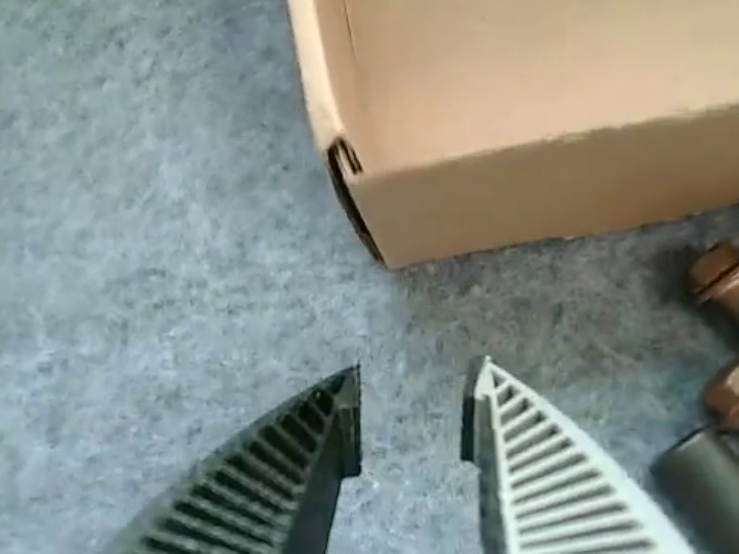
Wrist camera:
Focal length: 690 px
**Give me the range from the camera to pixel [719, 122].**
About 12.4 cm.

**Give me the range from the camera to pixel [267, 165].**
About 19.8 cm.

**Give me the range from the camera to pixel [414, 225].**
About 15.2 cm.

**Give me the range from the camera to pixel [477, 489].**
About 16.4 cm.

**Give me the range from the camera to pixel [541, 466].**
About 9.6 cm.

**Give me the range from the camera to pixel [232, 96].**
About 20.7 cm.

